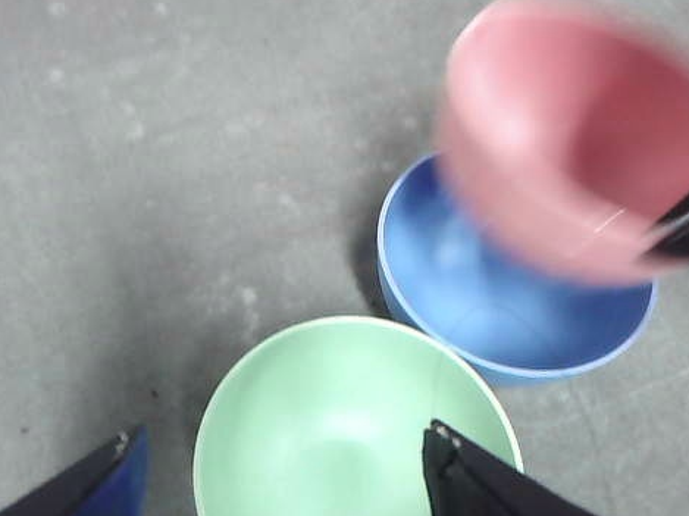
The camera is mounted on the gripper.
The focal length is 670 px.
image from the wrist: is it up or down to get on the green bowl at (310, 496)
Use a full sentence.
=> Pointing the TCP at the green bowl at (310, 496) means moving it in the image down.
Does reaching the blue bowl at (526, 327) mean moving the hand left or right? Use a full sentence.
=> Relative to the gripper, the blue bowl at (526, 327) is on the right.
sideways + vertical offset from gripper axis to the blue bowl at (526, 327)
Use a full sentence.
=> To line the gripper up with the blue bowl at (526, 327) in its own frame, it should move 5.7 inches to the right and 3.2 inches down.
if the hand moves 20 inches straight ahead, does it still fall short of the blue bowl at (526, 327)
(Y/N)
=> N
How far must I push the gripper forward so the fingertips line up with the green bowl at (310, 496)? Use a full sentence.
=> Measured along the approach axis, the fingertips are short of the green bowl at (310, 496) by 7.3 inches.
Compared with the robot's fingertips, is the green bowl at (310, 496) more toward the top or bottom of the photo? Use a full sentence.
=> The green bowl at (310, 496) is closer to the bottom edge than the robot's fingertips.
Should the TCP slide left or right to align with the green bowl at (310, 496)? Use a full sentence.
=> To center on the green bowl at (310, 496), the arm must translate right.
